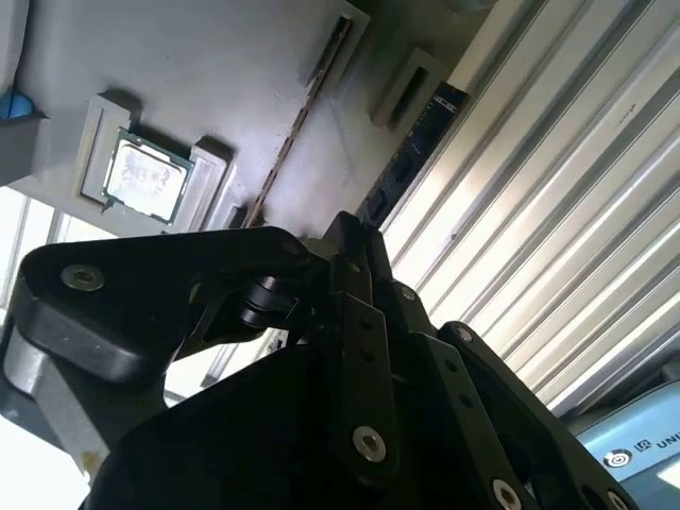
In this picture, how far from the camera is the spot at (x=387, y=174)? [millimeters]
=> About 143 millimeters.
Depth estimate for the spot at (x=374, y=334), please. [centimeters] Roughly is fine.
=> About 9 centimeters.
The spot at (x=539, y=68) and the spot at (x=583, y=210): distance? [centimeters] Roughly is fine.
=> About 8 centimeters.
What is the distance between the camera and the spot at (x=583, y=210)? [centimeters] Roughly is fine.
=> About 23 centimeters.
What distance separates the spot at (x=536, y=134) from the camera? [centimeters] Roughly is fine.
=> About 21 centimeters.
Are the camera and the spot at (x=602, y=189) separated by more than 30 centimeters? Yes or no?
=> No.
